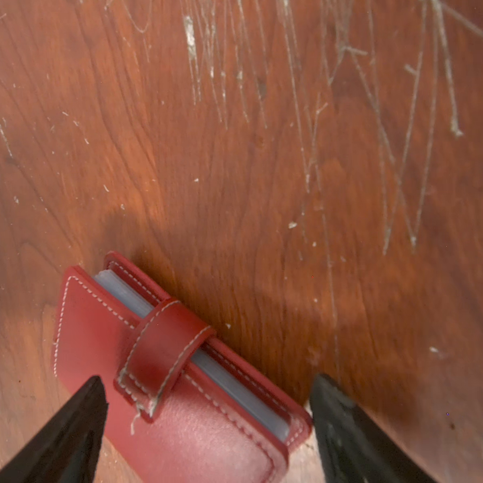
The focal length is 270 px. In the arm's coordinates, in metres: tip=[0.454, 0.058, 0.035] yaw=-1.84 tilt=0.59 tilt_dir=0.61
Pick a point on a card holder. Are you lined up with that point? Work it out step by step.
Card holder: at (189, 398)
Where the gripper would land: (204, 390)
Error right in the picture ≈ -0.003 m
Error up in the picture ≈ 0.000 m
Picture right, in the arm's axes = (cos(yaw), sin(yaw)) = (cos(-1.84), sin(-1.84)) = (-0.266, -0.964)
Picture up, in the arm's axes = (-sin(yaw), cos(yaw)) = (0.964, -0.266)
Move = error right × picture right + error up × picture up = -0.003 × (-0.266, -0.964) + 0.000 × (0.964, -0.266) = (0.001, 0.003) m
Target = tip + move = (0.454, 0.058) + (0.001, 0.003) = (0.455, 0.061) m
Distance to move = √(0.001² + 0.003²) = 0.003 m
Lined up (within 0.02 m)? 0.003 < 0.02, so yes
